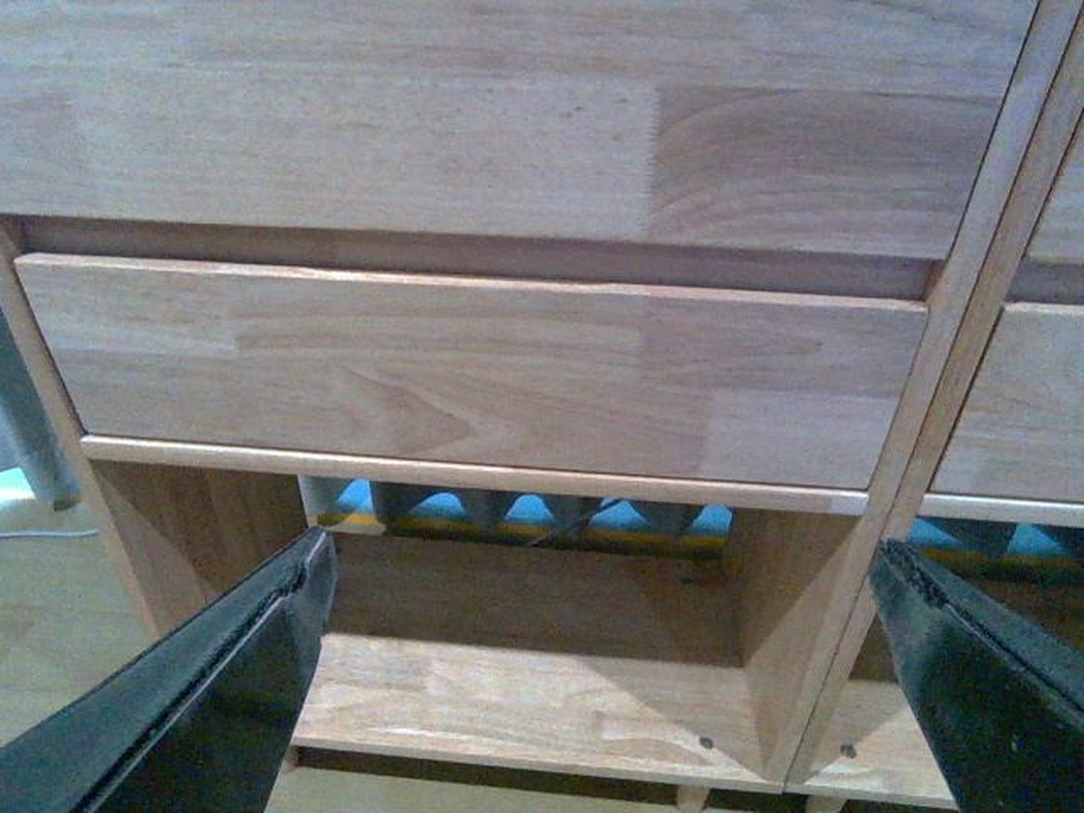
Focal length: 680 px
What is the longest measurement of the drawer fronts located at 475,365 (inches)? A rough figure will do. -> around 21 inches
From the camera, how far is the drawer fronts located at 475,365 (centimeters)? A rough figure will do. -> It's roughly 42 centimeters from the lens.
